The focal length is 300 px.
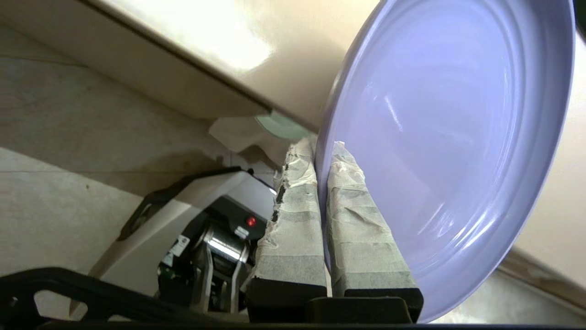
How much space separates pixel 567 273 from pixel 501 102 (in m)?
0.44

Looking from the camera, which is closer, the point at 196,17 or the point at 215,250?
the point at 196,17

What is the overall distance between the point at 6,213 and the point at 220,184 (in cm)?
64.8

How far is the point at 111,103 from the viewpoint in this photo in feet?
3.08

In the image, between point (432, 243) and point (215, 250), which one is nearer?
point (432, 243)

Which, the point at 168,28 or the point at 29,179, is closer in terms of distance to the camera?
the point at 168,28

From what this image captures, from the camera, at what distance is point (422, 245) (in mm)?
187

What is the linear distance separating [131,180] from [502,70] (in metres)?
1.06

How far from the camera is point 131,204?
39.41 inches

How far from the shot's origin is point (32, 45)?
84.5 centimetres

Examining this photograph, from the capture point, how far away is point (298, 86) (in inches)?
8.99

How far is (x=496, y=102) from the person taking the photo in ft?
0.60

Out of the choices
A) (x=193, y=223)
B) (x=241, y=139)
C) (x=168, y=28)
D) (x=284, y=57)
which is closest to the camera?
(x=168, y=28)

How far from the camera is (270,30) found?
0.699 feet

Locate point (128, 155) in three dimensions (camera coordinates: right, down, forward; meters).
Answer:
(-0.546, -0.049, 0.978)

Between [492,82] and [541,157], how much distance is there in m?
0.06

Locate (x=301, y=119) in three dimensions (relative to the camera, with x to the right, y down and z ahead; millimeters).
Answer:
(5, -39, 233)

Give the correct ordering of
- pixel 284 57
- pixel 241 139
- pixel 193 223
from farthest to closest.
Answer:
pixel 193 223
pixel 241 139
pixel 284 57

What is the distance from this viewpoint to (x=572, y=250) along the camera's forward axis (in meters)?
0.45

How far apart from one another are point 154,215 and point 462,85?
846 millimetres

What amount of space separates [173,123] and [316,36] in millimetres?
902

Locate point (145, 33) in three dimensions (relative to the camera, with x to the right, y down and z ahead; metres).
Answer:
(-0.094, -0.086, 0.186)

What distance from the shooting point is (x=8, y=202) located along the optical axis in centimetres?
87.7
